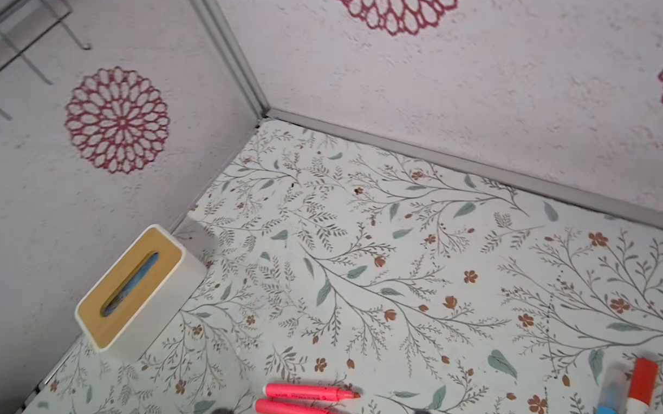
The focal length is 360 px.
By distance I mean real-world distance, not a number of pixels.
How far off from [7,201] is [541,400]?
0.743m

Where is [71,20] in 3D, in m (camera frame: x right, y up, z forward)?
(-0.384, 0.256, 0.536)

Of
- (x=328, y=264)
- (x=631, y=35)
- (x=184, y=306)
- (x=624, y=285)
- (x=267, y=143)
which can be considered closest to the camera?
(x=631, y=35)

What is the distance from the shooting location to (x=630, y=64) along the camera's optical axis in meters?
0.363

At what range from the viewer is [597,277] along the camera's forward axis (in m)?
0.406

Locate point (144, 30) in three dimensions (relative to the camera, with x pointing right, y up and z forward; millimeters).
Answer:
(-316, 280, 619)

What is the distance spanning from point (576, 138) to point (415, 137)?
0.230 metres

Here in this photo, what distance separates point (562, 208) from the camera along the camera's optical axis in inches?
18.23

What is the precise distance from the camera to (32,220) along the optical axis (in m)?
0.567

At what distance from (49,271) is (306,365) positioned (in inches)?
19.08

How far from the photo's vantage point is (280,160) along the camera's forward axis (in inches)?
27.23

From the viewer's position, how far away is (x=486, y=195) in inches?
19.94

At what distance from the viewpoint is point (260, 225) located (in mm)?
614

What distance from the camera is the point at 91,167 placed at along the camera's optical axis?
2.009ft

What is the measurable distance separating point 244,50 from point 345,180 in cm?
33.9

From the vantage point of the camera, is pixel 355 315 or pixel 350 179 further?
pixel 350 179

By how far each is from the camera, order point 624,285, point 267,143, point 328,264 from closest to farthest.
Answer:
1. point 624,285
2. point 328,264
3. point 267,143

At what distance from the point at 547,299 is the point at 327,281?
26.7cm

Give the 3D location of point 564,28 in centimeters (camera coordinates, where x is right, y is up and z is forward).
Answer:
(23.0, 16.5, 37.3)

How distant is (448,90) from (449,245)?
0.654ft

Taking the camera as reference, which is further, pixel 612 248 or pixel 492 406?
pixel 612 248

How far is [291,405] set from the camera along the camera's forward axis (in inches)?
16.55

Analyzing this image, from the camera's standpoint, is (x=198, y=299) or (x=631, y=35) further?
(x=198, y=299)
